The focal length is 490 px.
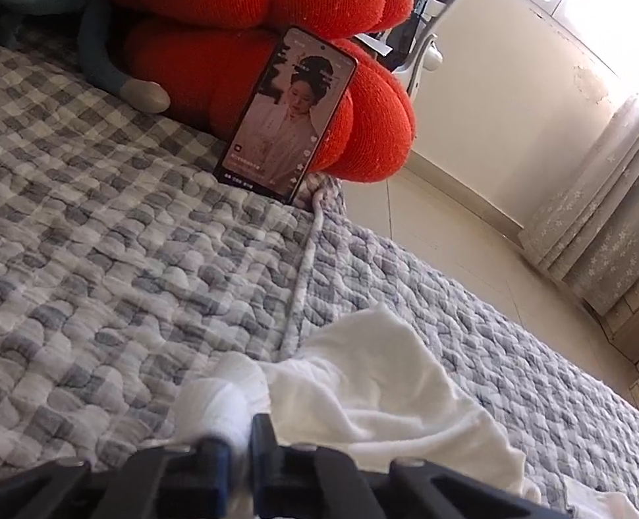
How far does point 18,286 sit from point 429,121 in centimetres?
227.7

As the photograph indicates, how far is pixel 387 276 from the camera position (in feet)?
1.39

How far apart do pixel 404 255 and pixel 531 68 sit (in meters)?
2.12

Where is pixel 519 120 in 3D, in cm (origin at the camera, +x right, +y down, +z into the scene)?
(100.2, -69.4, 223.2)

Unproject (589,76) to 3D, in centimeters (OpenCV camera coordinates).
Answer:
(138.0, -93.0, 207.9)

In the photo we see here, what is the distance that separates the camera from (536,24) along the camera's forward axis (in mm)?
2007

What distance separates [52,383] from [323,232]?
0.27 meters

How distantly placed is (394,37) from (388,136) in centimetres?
79.4

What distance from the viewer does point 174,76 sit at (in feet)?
1.49

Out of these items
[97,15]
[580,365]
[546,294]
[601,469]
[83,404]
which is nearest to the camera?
[83,404]

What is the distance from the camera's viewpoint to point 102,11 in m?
0.49

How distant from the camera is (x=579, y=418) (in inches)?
17.47

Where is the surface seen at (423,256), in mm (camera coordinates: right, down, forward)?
(357, -14, 1668)

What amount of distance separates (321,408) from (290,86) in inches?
12.92

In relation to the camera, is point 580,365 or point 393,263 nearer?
point 393,263

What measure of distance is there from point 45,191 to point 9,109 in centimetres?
12.3

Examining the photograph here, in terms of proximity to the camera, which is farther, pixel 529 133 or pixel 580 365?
pixel 529 133

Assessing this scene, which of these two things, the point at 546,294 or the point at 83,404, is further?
the point at 546,294

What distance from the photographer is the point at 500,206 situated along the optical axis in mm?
2438

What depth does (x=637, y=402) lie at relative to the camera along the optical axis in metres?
1.91

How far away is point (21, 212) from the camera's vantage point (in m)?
0.28

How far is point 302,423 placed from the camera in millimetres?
178

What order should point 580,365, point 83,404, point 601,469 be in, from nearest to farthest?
point 83,404
point 601,469
point 580,365
